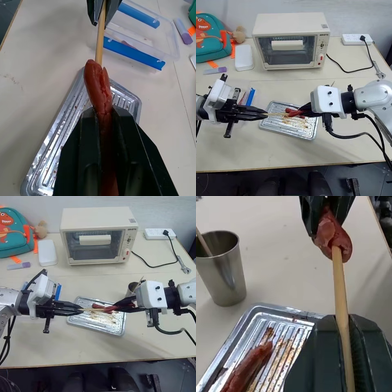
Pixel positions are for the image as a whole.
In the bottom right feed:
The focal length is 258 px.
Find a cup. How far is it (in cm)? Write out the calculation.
Position in the image: (220, 267)
Opposite edges: (205, 233), (242, 300)
Apparent span = sqrt((242 - 205)^2 + (300 - 233)^2) = 77 px
Actual span ≈ 9.8 cm
Depth = focal length * actual span / apparent span = 258 * 9.8 / 77 = 32.8 cm
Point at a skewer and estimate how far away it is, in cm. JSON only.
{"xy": [338, 289], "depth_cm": 10.8}
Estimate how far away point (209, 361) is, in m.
0.288
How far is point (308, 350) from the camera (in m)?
0.072
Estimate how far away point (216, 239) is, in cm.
33.8
